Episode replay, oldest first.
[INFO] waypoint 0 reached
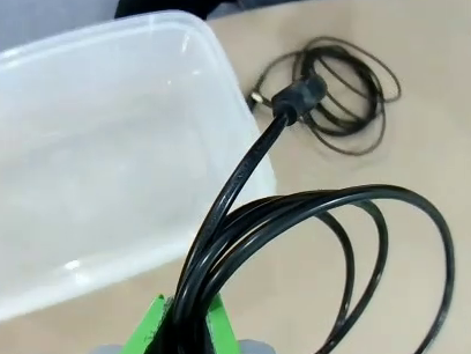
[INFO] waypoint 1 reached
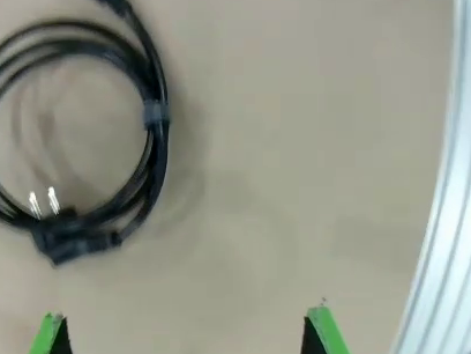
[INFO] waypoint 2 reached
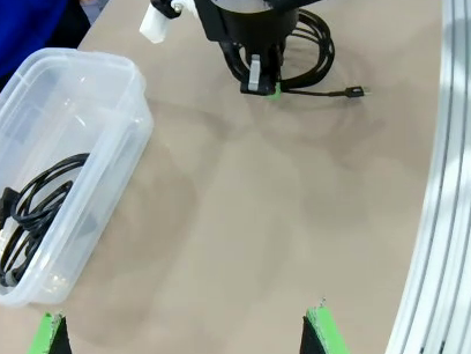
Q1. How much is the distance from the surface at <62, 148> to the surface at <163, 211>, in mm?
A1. The distance is about 199 millimeters.

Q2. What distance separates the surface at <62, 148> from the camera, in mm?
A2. Depth: 591 millimeters.

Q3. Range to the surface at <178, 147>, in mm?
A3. Approximately 564 millimeters.

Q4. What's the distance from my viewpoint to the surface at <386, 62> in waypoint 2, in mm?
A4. Somewhere near 568 millimeters.

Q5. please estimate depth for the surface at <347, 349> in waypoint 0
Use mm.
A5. Around 472 millimeters.

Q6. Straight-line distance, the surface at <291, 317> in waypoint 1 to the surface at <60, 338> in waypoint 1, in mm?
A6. It's about 195 millimeters.

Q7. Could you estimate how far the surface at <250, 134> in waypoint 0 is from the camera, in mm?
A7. Its depth is about 366 millimeters.

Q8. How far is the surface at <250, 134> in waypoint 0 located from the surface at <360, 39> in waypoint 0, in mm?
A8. Around 331 millimeters, point to point.

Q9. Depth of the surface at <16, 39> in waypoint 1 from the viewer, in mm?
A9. The camera is 268 millimeters from the surface at <16, 39> in waypoint 1.

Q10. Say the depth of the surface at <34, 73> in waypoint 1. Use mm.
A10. The camera is 275 millimeters from the surface at <34, 73> in waypoint 1.

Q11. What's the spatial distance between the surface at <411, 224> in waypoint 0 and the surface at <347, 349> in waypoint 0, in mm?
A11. 191 millimeters or so.

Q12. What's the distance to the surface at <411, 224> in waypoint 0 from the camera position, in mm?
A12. Looks like 540 millimeters.

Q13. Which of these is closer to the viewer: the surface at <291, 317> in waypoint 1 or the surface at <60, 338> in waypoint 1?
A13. That's the surface at <60, 338> in waypoint 1.

